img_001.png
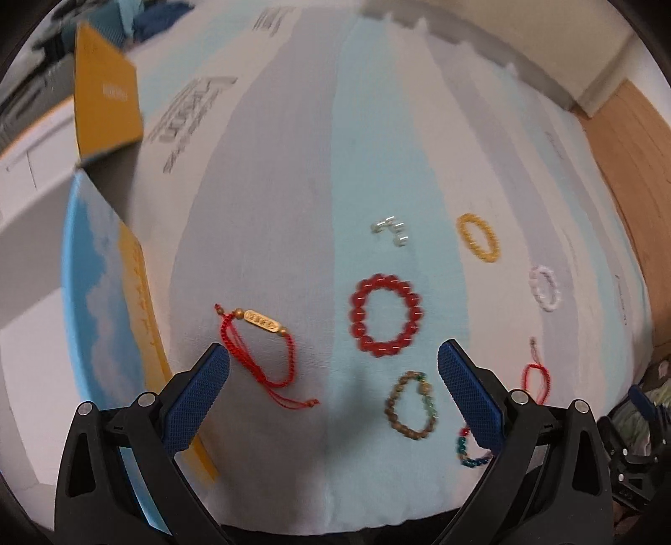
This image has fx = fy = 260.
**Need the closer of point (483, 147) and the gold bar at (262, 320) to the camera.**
gold bar at (262, 320)

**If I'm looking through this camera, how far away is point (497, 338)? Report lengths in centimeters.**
23.8

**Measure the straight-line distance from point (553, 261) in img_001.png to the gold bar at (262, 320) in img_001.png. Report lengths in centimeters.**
43.1

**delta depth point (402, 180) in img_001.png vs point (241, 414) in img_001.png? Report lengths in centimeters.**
12.2

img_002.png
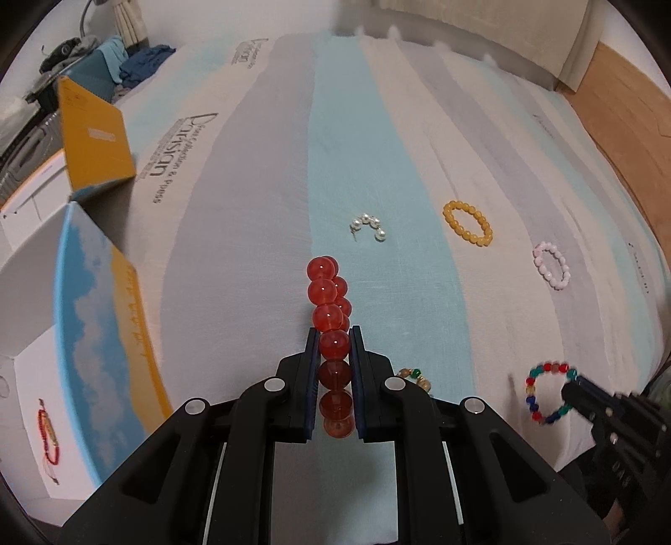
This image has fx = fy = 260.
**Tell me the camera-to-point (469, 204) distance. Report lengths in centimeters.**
30.1

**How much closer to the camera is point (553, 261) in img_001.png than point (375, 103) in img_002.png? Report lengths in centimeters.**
12.7

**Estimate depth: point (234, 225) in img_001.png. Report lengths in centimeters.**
23.2

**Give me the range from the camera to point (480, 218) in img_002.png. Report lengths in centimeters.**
28.6

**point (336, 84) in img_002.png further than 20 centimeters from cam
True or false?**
true

